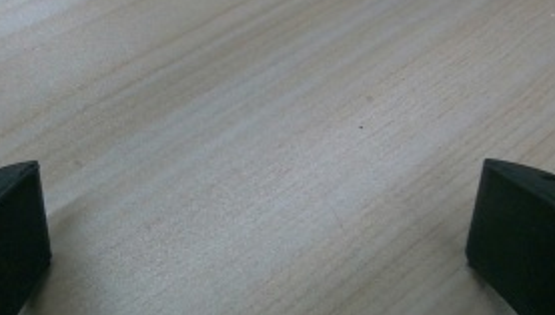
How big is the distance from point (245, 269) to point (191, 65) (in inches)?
2.75

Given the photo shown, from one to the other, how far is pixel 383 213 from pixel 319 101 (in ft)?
0.133

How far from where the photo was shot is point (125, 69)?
0.141 meters

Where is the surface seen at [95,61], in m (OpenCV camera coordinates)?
(-0.062, -0.033, 0.141)

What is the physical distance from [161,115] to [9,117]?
4.9 cm

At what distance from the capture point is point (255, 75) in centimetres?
14.5

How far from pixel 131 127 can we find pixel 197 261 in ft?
0.154

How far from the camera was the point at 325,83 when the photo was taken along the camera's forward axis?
0.482 feet

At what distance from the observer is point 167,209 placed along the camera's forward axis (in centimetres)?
12.2

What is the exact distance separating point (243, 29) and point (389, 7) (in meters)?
0.055

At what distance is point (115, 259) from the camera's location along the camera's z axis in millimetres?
114

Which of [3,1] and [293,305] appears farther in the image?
[3,1]

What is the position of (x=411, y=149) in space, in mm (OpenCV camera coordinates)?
(41, -3, 140)

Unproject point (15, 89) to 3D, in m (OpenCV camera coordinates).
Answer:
(-0.086, -0.022, 0.133)

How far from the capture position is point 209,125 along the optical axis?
0.135 metres

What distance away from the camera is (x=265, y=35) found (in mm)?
153

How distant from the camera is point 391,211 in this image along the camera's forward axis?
130mm

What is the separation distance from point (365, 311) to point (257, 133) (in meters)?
0.059

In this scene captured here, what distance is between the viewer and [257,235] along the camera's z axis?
12.2cm
